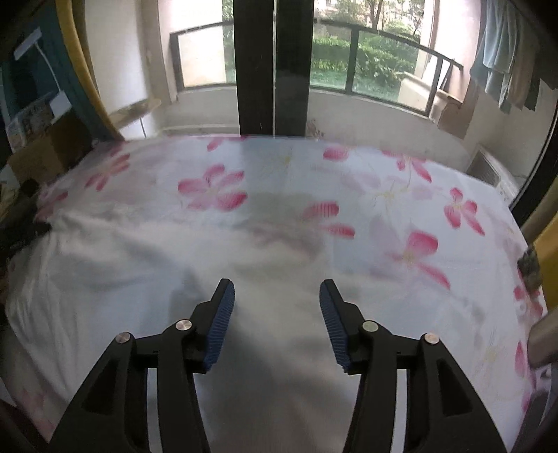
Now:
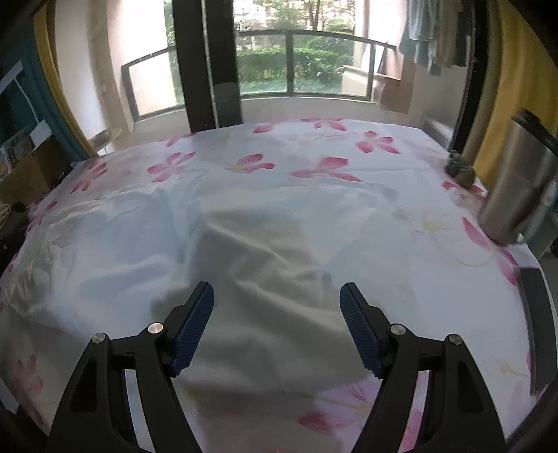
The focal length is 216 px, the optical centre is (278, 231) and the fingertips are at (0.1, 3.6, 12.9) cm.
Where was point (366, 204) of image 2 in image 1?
[451, 324]
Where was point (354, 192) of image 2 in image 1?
[446, 305]
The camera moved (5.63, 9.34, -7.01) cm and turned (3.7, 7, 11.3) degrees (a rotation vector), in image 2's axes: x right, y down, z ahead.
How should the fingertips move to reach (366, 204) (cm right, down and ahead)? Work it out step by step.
In image 1: (451, 324)
Lens distortion: too large to triangulate
Depth by eye ≈ 21.8 cm
Right of the camera ≈ 9.6 cm
Down from the camera ≈ -3.0 cm
Offset = (right, down, depth) - fingertips = (9.6, -3.0, 21.8) - (0.1, 3.6, 12.9) = (9.5, -6.6, 8.9) cm
Between the fingers? no
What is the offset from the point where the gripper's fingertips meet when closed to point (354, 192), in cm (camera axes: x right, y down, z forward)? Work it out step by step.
In image 1: (446, 305)
Lens distortion: too large to triangulate
Depth by eye ≈ 23.2 cm
Right of the camera ≈ 8.7 cm
Down from the camera ≈ -4.5 cm
Offset = (right, down, depth) - fingertips = (8.7, -4.5, 23.2) - (0.1, 3.6, 12.9) = (8.6, -8.1, 10.3) cm
Between the fingers? no
